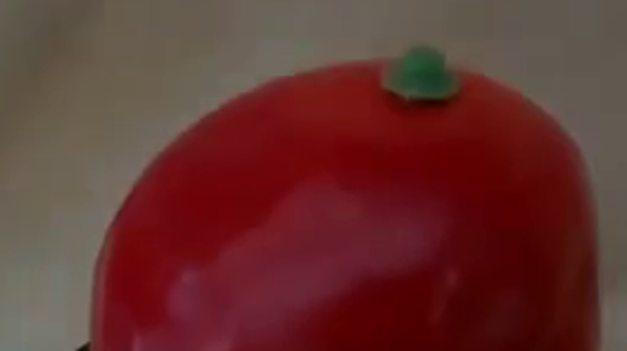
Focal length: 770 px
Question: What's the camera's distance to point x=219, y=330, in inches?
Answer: Approx. 2.7 in

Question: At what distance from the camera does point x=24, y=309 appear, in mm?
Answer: Approx. 213 mm

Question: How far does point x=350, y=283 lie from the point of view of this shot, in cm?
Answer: Approx. 6.7 cm

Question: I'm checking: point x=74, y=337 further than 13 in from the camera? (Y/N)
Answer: N

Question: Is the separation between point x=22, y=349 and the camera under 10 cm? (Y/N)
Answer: N

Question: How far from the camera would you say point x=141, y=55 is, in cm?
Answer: Approx. 17.5 cm

